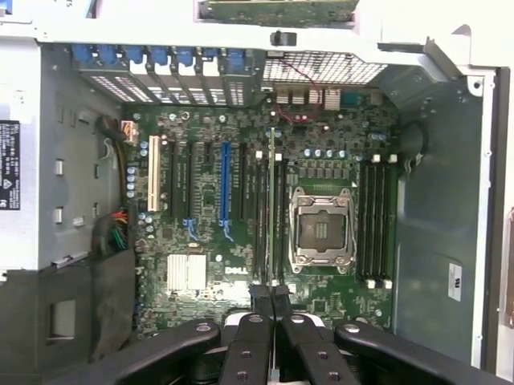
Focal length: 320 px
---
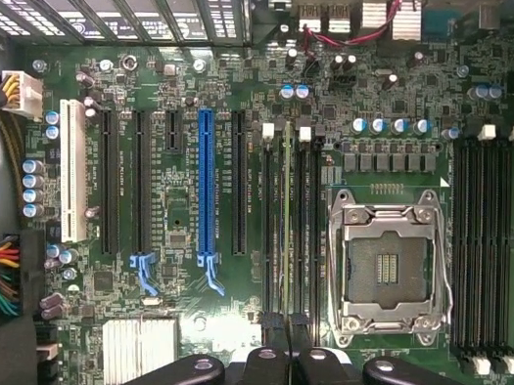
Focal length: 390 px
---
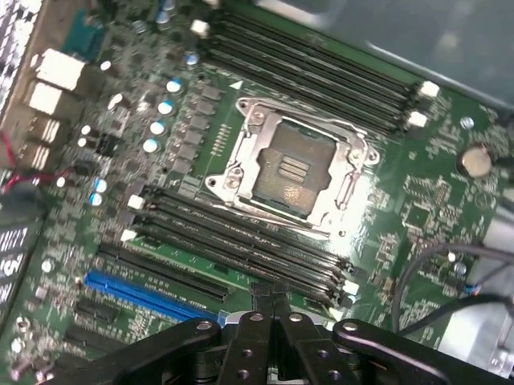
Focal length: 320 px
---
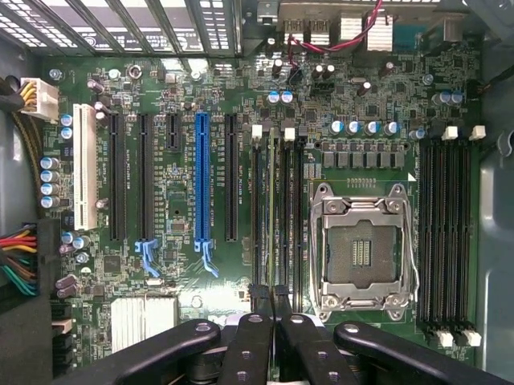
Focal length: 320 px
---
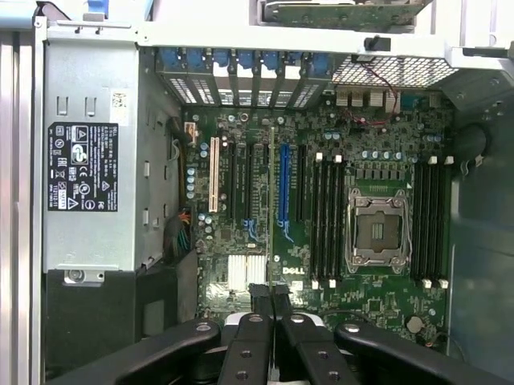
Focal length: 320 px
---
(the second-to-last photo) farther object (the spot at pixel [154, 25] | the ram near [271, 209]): ram near [271, 209]
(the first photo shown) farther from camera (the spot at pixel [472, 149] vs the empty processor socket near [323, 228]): empty processor socket near [323, 228]
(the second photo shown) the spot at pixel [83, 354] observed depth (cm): 24.9
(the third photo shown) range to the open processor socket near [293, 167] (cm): 21.2
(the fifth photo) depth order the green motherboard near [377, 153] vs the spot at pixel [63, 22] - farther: green motherboard near [377, 153]
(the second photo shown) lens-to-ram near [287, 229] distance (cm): 23.9
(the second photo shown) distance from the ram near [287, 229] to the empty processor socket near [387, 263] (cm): 7.0
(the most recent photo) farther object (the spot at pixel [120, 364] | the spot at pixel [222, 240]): spot at pixel [222, 240]
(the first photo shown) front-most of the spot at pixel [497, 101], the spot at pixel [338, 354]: spot at pixel [338, 354]
